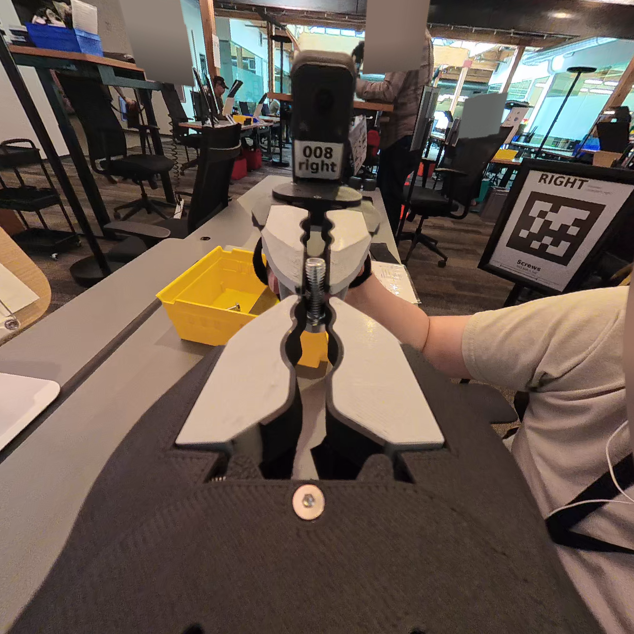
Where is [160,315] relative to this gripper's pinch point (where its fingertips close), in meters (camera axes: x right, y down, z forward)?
(-0.321, 0.007, 0.403)

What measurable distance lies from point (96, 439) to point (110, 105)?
3114 millimetres

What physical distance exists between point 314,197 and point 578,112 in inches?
283.97

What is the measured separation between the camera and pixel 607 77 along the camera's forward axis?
4475mm

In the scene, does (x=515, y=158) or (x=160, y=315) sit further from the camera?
(x=515, y=158)

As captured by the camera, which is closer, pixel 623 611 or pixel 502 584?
pixel 502 584

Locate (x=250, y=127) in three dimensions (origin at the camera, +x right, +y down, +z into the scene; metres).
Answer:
(-1.042, -2.956, 4.145)

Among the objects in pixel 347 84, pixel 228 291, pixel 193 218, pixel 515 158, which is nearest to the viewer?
pixel 347 84

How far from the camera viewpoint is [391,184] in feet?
6.789

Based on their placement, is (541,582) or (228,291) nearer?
(541,582)

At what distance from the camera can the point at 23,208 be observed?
177.4cm

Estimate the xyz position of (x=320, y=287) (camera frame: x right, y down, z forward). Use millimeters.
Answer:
(2, -14, 129)

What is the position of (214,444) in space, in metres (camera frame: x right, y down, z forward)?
(-0.025, 0.031, 0.064)

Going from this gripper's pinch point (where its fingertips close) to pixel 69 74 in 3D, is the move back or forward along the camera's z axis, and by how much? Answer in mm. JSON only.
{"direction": "forward", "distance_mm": 1819}

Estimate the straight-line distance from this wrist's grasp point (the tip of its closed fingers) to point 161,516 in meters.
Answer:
0.109

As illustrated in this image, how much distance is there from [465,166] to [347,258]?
2566mm

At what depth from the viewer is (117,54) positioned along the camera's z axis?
6.539 feet

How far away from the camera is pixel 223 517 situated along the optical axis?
4.8 centimetres

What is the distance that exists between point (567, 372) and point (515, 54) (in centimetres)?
748.3

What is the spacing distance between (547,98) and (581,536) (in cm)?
741.6

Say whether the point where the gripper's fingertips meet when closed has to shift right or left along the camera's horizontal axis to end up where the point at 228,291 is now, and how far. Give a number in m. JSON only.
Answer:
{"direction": "left", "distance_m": 0.210}

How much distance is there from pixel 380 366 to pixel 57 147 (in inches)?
243.33

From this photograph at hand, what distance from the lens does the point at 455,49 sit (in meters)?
4.922

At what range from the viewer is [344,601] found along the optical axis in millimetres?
39

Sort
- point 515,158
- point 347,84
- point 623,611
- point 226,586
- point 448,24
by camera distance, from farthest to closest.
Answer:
point 448,24 > point 515,158 > point 623,611 > point 347,84 > point 226,586

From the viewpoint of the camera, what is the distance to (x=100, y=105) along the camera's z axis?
218.2 centimetres

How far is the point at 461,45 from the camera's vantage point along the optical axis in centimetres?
492.4
